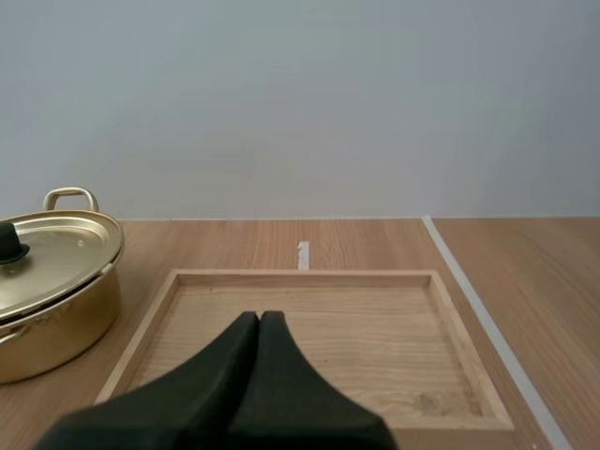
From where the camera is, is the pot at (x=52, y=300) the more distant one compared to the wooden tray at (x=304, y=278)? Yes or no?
no
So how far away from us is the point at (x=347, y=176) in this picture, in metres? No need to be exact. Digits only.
0.47
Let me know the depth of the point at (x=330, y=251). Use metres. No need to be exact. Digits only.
0.43
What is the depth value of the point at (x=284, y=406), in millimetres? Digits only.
58
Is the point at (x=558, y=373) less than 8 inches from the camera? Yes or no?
no
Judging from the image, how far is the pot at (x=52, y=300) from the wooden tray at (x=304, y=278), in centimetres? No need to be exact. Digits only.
20
